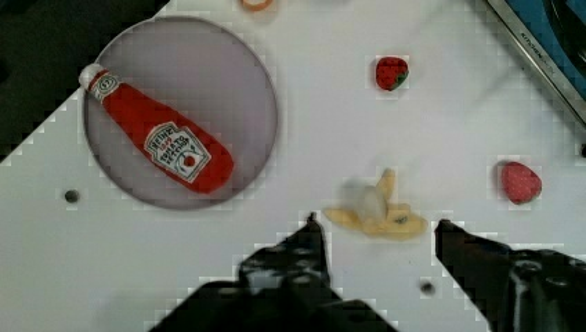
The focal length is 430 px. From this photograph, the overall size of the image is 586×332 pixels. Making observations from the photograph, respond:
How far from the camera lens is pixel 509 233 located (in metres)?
0.575

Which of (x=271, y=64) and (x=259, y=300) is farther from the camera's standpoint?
(x=271, y=64)

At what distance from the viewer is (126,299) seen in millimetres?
574

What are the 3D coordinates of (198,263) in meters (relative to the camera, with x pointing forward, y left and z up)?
(0.574, 0.136, -0.137)

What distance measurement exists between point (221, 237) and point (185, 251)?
51 millimetres

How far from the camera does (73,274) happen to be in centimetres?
57.4

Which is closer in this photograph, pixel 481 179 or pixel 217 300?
pixel 217 300

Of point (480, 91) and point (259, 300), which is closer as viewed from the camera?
point (259, 300)

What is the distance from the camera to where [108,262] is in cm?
57.4

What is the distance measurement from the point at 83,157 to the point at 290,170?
0.278m

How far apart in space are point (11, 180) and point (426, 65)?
1.899 feet

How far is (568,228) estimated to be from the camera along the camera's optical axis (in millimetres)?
576

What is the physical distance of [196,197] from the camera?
0.565 meters

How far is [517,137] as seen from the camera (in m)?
0.579

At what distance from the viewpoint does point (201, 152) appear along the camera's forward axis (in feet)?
1.665

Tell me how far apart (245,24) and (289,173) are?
0.687ft

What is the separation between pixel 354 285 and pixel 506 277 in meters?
0.466

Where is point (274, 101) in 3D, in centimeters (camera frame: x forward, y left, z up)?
(56.9, 3.4, 8.0)

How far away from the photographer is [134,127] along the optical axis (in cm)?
50.7

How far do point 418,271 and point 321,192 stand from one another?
0.167 m

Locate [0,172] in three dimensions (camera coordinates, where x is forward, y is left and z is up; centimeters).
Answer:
(57.3, 40.1, -1.5)
